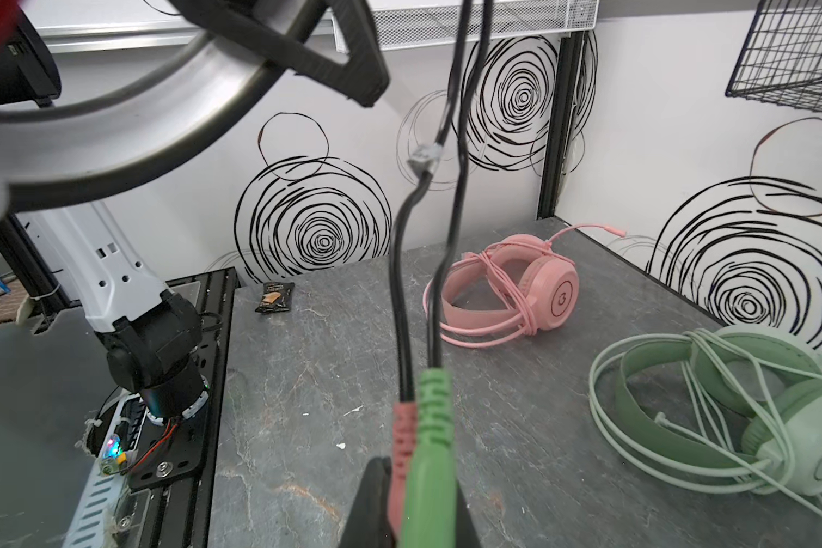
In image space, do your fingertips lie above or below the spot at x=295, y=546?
The fingertips appear above the spot at x=295, y=546 in the photo.
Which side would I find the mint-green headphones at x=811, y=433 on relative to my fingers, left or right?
It's right for the mint-green headphones at x=811, y=433.
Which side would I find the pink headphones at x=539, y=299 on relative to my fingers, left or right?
It's right for the pink headphones at x=539, y=299.
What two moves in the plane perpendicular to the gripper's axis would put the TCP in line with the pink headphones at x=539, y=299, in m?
Move the gripper 0.19 m right and 0.18 m down.
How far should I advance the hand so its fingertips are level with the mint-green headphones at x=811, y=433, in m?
Close to 0.15 m.
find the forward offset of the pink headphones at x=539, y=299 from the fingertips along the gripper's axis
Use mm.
The pink headphones at x=539, y=299 is 362 mm ahead.
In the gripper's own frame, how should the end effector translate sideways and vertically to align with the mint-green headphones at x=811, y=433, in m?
It's 0.35 m right and 0.17 m down.
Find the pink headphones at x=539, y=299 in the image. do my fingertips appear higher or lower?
The fingertips are lower in the image.
